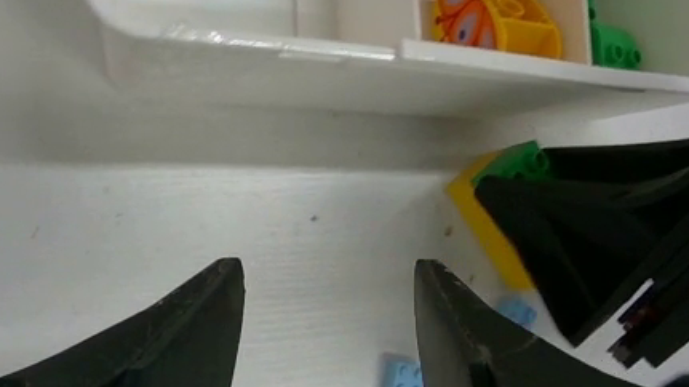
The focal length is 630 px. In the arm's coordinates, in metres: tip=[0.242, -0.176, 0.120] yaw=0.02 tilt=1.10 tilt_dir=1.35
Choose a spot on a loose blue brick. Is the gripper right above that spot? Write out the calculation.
Loose blue brick: at (403, 375)
Spot straight below the gripper: (223, 285)
Gap right in the image ≈ 0.079 m
Gap up in the image ≈ -0.039 m
Image right, in the arm's axes = (cos(yaw), sin(yaw)) = (cos(0.02), sin(0.02)) = (1.000, 0.020)
Image up, in the arm's axes = (-sin(yaw), cos(yaw)) = (-0.020, 1.000)
Move = gap right * image right + gap up * image up = 0.079 * (1.000, 0.020) + (-0.039) * (-0.020, 1.000) = (0.080, -0.037) m
New position = tip + move = (0.242, -0.176) + (0.080, -0.037) = (0.322, -0.213) m
Length of the move = sqrt(0.080^2 + (-0.037)^2) = 0.088 m
Lined up (within 0.02 m)? 0.088 >= 0.02, so no
